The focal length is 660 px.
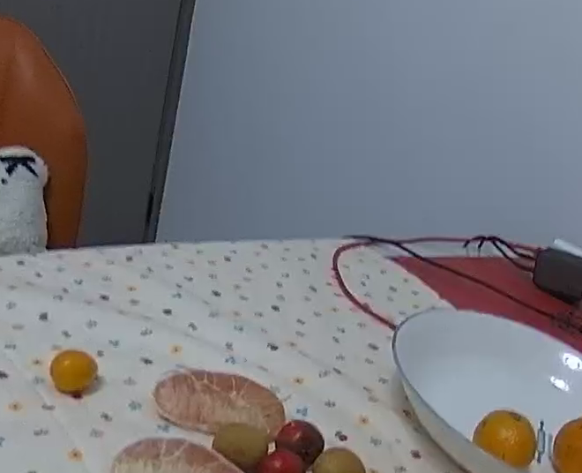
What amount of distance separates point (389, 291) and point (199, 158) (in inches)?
55.39

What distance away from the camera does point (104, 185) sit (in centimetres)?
199.4

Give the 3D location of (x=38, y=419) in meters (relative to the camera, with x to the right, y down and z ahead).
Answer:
(-0.129, 0.092, 0.309)

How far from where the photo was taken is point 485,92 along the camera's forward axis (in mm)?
1135

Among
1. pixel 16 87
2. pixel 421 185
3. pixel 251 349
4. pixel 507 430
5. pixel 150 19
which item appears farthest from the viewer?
pixel 150 19

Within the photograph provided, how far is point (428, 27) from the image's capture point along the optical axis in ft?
4.051

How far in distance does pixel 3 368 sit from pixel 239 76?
1498mm

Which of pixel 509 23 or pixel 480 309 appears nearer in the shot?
pixel 480 309

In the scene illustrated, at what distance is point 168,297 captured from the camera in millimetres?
472

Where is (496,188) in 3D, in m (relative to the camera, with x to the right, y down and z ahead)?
(0.366, -0.095, 1.129)

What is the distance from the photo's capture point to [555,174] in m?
1.032

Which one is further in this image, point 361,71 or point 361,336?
point 361,71

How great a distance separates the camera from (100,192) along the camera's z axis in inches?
78.48

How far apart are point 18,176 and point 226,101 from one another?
1.071 m

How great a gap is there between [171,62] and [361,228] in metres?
0.920

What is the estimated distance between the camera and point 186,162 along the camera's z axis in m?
1.984

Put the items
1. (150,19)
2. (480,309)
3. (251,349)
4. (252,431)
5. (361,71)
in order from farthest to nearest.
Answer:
(150,19) → (361,71) → (480,309) → (251,349) → (252,431)

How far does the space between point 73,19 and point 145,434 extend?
1.667 meters

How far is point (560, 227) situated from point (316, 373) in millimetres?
752

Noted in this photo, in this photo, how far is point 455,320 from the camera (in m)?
0.475

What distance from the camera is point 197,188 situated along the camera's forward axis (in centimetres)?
193.6

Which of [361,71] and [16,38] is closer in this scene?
[16,38]

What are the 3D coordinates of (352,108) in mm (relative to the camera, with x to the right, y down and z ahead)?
(137, -279, 1411)
